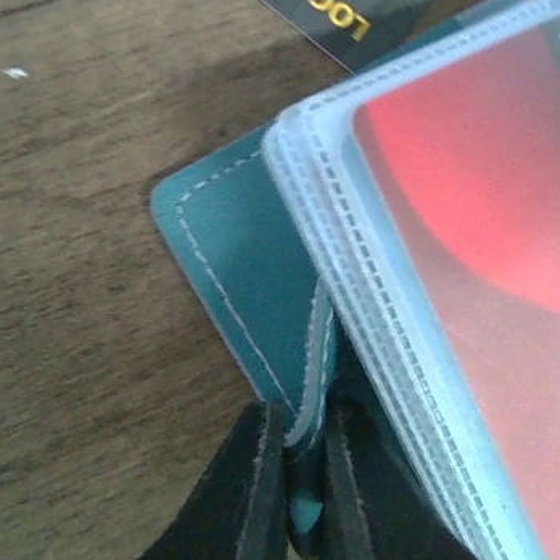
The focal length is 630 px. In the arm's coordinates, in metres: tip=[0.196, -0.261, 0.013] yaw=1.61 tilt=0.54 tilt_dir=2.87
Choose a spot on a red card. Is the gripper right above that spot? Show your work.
Red card: at (536, 285)
Spot straight below the gripper: (304, 439)
Offset right in the image ≈ 0.031 m
Offset up in the image ≈ 0.023 m
Image right, in the arm's axes = (cos(yaw), sin(yaw)) = (cos(1.61), sin(1.61)) = (-0.039, 0.999)
Image up, in the arm's axes = (-sin(yaw), cos(yaw)) = (-0.999, -0.039)
Move = offset right × image right + offset up × image up = 0.031 × (-0.039, 0.999) + 0.023 × (-0.999, -0.039) = (-0.024, 0.030) m
Goal = tip + move = (0.196, -0.261) + (-0.024, 0.030) = (0.172, -0.231) m
Distance to move = √((-0.024)² + 0.030²) = 0.038 m
Lined up (within 0.02 m)? 0.038 ≥ 0.02, so no
